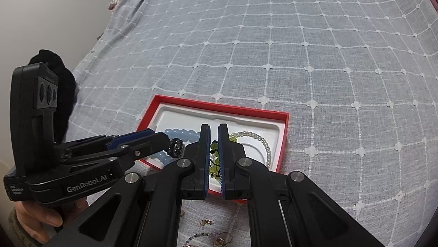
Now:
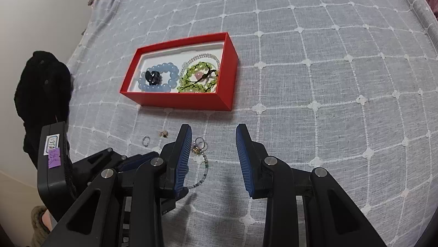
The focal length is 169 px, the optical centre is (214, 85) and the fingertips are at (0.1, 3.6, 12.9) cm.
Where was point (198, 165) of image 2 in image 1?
out of view
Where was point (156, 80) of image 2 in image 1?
[178, 154]
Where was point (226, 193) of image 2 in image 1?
out of view
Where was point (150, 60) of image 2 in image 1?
[171, 115]
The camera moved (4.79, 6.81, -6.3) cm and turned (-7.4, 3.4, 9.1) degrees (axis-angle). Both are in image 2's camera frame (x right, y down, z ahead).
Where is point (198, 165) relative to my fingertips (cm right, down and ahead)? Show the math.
Match in image 1: out of view, so can't triangulate
Estimated depth: about 20.2 cm
Right of the camera: about -2.0 cm
Down from the camera: about 10.3 cm
Offset = (right, down, depth) - fingertips = (-2.0, 10.3, 20.2) - (0.1, 3.6, 12.9) = (-2.1, 6.7, 7.3) cm
Between the fingers? no
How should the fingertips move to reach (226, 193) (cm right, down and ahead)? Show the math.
Match in image 1: out of view, so can't triangulate
Estimated depth: about 16.9 cm
Right of the camera: about 1.4 cm
Down from the camera: about 12.5 cm
Offset = (right, down, depth) - fingertips = (1.4, 12.5, 16.9) - (0.1, 3.6, 12.9) = (1.3, 8.9, 4.0) cm
Between the fingers? no
